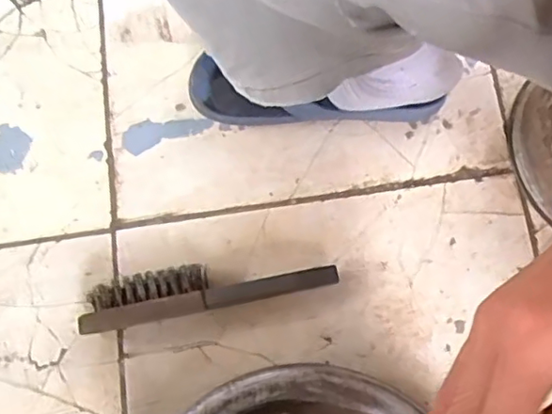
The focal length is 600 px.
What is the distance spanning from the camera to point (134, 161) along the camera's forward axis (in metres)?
0.621

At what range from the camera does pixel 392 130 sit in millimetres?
606

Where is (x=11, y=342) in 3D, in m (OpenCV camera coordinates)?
(-0.249, 0.128, 0.582)

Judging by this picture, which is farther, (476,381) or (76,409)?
(76,409)

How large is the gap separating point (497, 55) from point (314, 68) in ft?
0.431

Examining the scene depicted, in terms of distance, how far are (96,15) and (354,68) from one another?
0.335 m

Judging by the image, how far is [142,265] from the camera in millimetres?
588

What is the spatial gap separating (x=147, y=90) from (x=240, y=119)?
10.7 centimetres

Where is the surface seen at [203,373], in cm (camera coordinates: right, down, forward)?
(-6.7, 15.4, 56.5)

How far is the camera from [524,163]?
582 millimetres

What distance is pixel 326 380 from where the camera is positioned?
0.513 meters

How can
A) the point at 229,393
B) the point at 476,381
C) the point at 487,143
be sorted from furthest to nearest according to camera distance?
the point at 487,143 → the point at 229,393 → the point at 476,381

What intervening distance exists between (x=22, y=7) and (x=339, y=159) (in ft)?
1.250

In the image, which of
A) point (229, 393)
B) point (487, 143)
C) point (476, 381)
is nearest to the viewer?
point (476, 381)

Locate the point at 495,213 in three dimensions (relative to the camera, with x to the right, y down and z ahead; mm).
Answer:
(213, 6, 577)

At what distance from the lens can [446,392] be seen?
9.50 inches

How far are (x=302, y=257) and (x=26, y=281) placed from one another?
0.266 metres

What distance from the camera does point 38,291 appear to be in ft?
1.939

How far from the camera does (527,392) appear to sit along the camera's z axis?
206 mm

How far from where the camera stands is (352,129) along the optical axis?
610mm

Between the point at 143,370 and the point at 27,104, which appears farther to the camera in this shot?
the point at 27,104

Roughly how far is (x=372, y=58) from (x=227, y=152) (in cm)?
21.6

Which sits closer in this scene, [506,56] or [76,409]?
[506,56]
